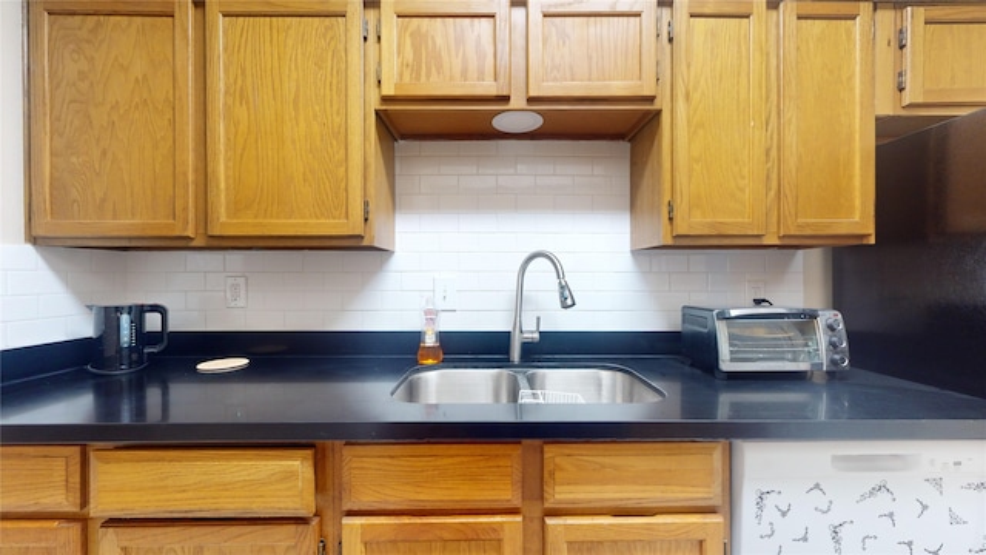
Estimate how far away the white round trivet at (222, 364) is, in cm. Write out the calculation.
Edge pixels: (195, 367), (250, 361)
Physical size ≈ 18.1 cm
Apparent size = √((250 − 195)² + (367 − 361)²) = 55 px
Focal length ≈ 420 px
Distance from the camera = focal length × physical size ÷ apparent size = 420 × 18.1 ÷ 55 = 138.2 cm
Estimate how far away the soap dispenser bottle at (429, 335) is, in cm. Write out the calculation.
Edge pixels: (432, 298), (424, 365)
Physical size ≈ 23.9 cm
Apparent size = √((432 − 424)² + (365 − 298)²) = 67 px
Distance from the camera = focal length × physical size ÷ apparent size = 420 × 23.9 ÷ 67 = 149.8 cm
